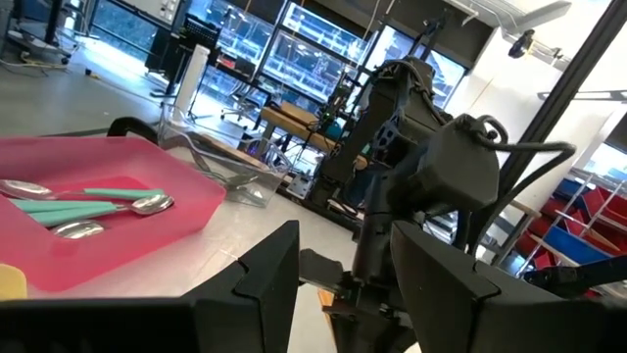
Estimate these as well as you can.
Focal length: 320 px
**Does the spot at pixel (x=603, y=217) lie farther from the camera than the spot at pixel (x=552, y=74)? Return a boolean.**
False

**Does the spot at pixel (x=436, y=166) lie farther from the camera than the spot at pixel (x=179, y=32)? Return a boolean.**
False

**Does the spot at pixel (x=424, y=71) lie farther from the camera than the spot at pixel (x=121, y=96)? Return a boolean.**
False

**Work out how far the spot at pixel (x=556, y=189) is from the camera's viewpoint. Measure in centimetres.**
368cm, roughly.

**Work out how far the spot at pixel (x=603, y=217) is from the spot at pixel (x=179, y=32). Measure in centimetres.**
512cm or so.

